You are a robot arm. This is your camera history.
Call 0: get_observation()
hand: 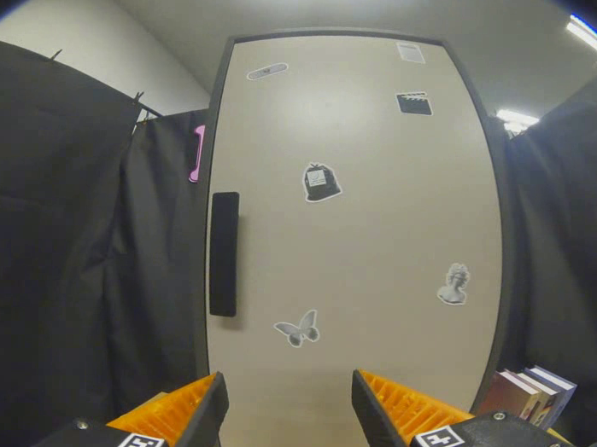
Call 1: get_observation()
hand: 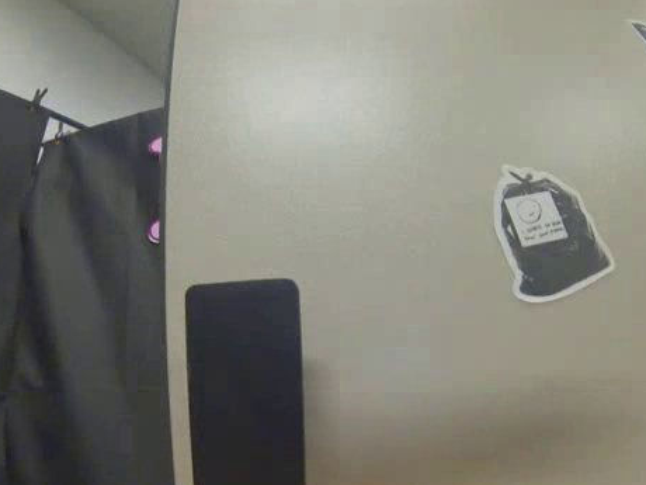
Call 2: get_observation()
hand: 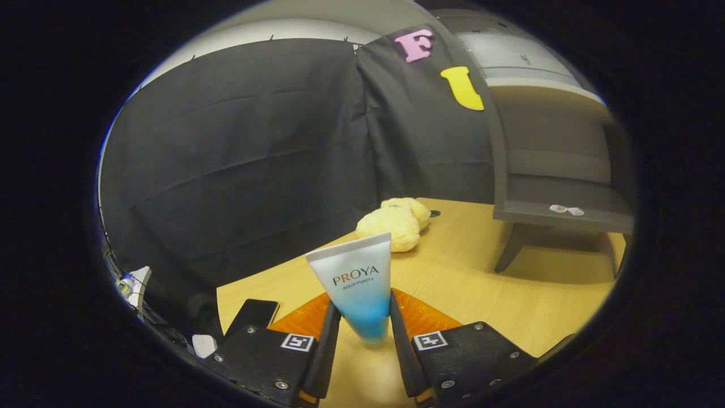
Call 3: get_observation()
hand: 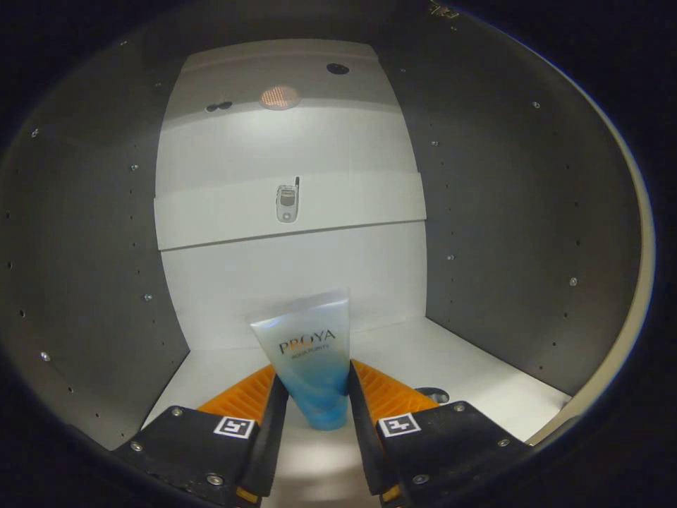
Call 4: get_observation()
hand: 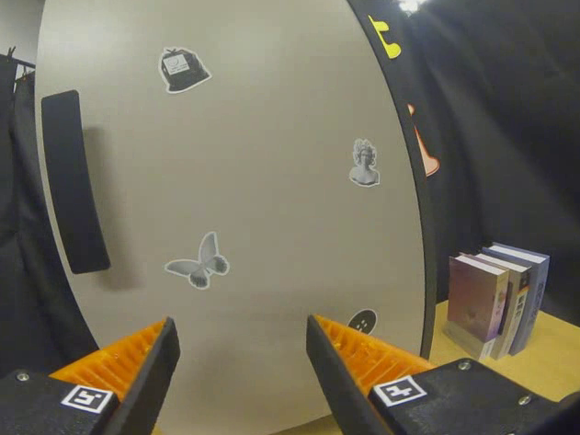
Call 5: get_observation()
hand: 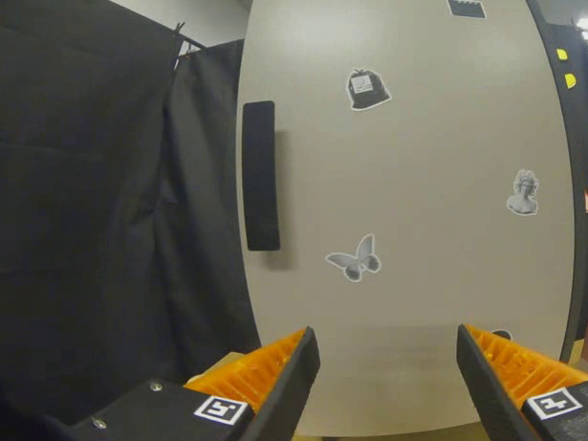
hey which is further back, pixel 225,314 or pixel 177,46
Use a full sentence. Comparing pixel 177,46 and pixel 225,314, the more distant object is pixel 177,46.
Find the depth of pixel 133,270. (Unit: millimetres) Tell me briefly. The photo places pixel 133,270 at a depth of 933 millimetres.
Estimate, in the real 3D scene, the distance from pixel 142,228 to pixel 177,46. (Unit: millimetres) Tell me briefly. Straight-line distance, pixel 142,228 to pixel 177,46: 982 millimetres.
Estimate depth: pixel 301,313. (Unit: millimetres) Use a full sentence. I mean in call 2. Relative to the camera, pixel 301,313 sits at a depth of 100 millimetres.
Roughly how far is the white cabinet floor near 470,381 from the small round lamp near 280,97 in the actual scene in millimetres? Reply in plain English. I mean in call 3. Straight-line distance, the white cabinet floor near 470,381 to the small round lamp near 280,97: 449 millimetres.
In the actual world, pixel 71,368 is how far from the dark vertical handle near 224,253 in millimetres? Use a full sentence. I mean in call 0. Measured in 3D, the distance from pixel 71,368 to the dark vertical handle near 224,253 is 984 millimetres.
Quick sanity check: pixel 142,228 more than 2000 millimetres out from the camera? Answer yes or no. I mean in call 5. No
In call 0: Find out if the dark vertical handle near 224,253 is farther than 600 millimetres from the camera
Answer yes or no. No
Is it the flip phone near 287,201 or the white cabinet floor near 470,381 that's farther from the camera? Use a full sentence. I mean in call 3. Of the flip phone near 287,201 and the white cabinet floor near 470,381, the one with the larger depth is the flip phone.
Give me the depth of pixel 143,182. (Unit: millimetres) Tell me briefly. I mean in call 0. Looking through the camera, pixel 143,182 is about 1135 millimetres away.
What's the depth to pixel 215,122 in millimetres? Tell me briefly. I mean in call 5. Looking through the camera, pixel 215,122 is about 1135 millimetres away.
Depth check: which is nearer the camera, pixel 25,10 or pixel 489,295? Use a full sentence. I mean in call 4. Weighing pixel 25,10 against pixel 489,295 for camera distance, the nearer is pixel 489,295.
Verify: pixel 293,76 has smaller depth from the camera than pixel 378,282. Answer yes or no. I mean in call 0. No
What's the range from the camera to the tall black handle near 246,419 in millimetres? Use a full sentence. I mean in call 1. Looking through the camera, the tall black handle near 246,419 is about 108 millimetres away.
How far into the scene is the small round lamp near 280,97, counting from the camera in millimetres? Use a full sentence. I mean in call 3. The range from the camera to the small round lamp near 280,97 is 244 millimetres.
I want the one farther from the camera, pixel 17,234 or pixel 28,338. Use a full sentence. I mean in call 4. Between pixel 17,234 and pixel 28,338, the object deeper in the scene is pixel 17,234.
